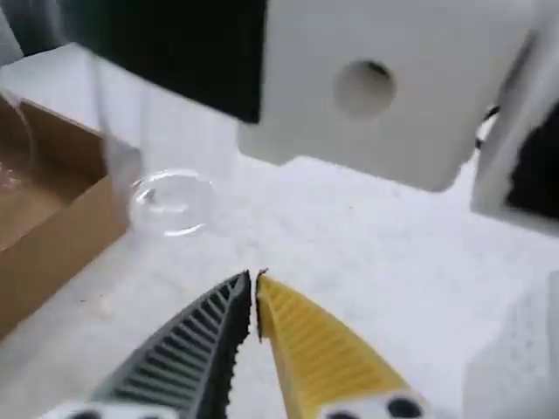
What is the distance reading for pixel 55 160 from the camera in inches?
12.66

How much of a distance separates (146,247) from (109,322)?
0.058 m

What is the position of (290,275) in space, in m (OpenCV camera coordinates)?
(0.006, 0.044, 0.266)

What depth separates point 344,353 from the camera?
96 mm

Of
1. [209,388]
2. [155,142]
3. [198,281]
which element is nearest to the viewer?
[209,388]

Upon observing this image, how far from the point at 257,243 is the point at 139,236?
0.278ft

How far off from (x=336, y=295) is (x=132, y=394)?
19.0cm

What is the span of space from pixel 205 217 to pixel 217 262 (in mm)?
44

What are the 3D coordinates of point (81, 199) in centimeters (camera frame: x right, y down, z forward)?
(-12.0, -0.7, 23.9)

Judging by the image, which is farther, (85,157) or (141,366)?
(85,157)

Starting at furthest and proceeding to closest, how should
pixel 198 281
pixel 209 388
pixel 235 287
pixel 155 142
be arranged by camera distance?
pixel 155 142
pixel 198 281
pixel 235 287
pixel 209 388

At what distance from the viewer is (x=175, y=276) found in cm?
26.1

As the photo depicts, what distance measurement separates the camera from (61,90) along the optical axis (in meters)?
0.419

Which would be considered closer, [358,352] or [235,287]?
[358,352]

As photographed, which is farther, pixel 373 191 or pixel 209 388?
pixel 373 191

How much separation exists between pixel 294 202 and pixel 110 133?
191 mm

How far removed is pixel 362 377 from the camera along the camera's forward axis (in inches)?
3.43

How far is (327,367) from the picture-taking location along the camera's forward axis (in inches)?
3.59

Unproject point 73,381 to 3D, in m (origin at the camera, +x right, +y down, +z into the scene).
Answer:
(-0.111, 0.091, 0.212)

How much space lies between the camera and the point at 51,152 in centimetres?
31.9

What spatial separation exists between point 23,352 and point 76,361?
32 mm

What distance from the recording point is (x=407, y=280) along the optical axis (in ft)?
0.878

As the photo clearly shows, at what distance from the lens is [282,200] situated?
31.7cm
